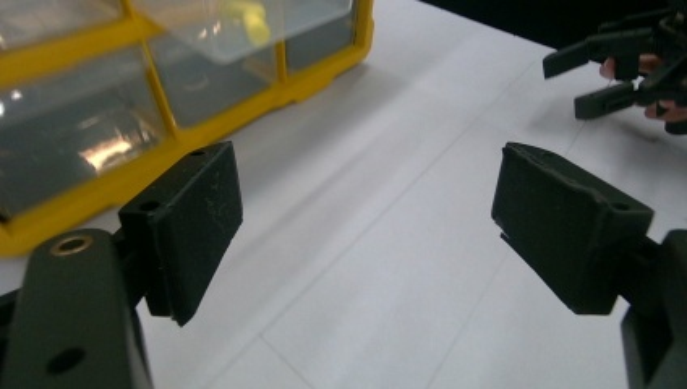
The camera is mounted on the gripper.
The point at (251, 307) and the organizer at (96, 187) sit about 6 inches from each other.
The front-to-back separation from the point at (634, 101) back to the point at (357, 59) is 5 inches.
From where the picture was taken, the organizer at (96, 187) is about 10 inches away.
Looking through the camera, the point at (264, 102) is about 13 inches away.
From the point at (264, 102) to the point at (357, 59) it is 5 inches.
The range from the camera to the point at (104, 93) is 9 inches.
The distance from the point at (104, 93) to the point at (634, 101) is 16 inches.
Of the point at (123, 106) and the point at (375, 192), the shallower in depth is the point at (123, 106).
